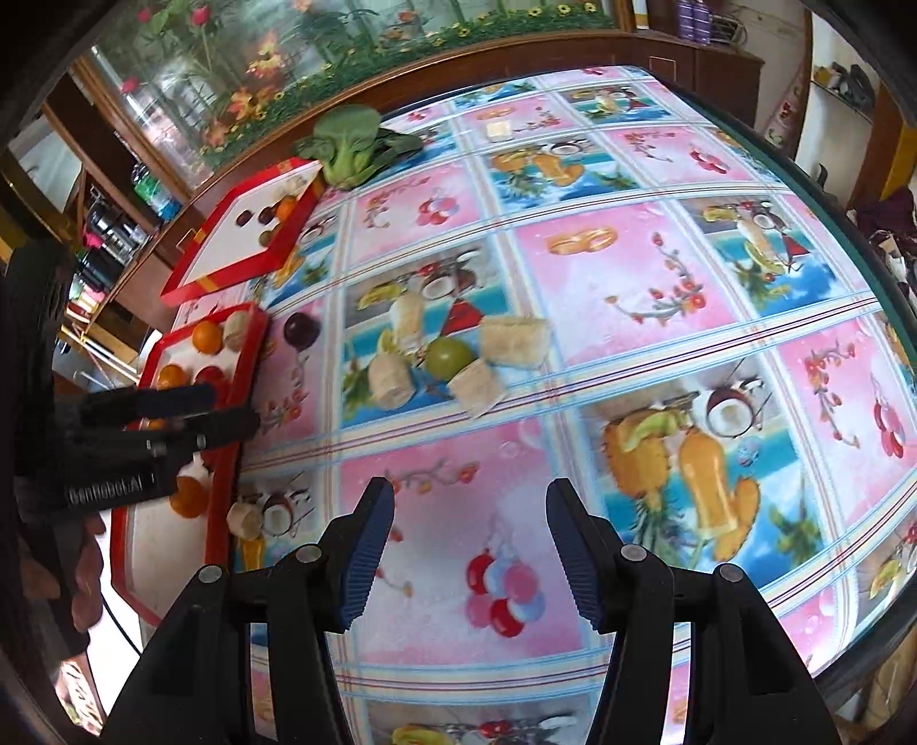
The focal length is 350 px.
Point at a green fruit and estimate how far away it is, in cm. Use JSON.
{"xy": [450, 355], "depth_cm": 19.5}
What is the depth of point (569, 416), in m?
0.184
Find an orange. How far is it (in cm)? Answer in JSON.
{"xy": [192, 497], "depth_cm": 20.4}
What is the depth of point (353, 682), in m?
0.145
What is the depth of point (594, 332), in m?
0.200
